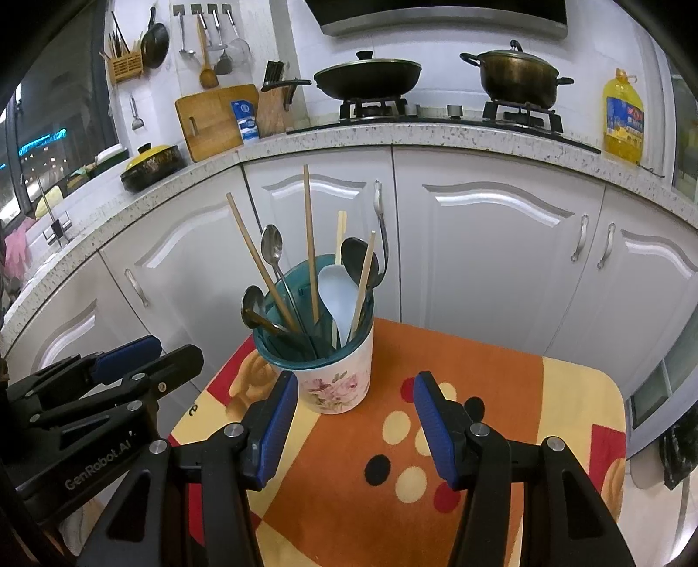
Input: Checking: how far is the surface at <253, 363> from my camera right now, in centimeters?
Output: approx. 37.5 centimeters
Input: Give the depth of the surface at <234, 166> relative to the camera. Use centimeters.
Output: approx. 63.6 centimeters
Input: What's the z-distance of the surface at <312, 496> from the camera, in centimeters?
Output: approx. 22.9 centimeters
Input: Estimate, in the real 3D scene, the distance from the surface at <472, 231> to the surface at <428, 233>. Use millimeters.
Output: approx. 100 millimeters
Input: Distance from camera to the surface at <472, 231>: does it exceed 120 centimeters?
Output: no
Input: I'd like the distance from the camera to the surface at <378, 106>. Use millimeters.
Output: approx. 672 millimeters
